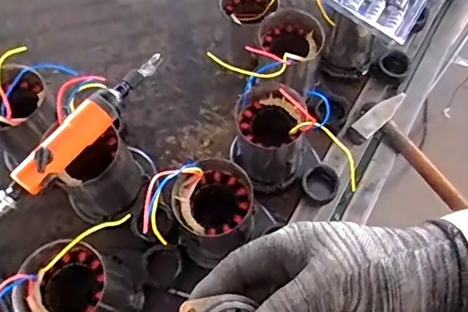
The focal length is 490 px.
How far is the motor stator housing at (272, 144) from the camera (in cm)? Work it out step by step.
Opposite edges: (279, 83), (260, 192)
Actual size ≈ 15.3 cm
Size in pixels = √((279 − 260)² + (192 − 83)²) = 111 px
Depth = focal length × actual size / size in pixels = 490 × 15.3 / 111 = 67.5 cm
